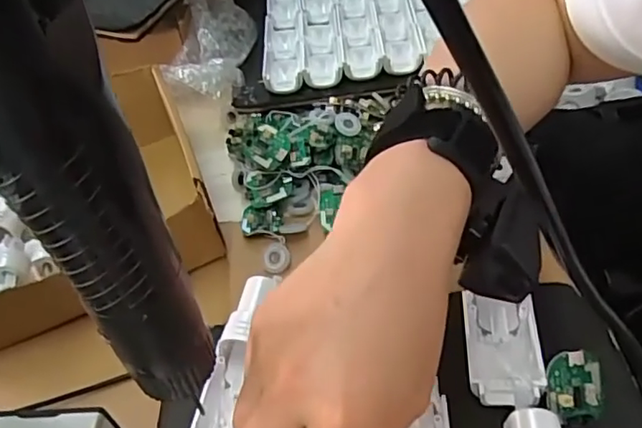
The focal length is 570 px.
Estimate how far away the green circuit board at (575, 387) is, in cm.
26.8
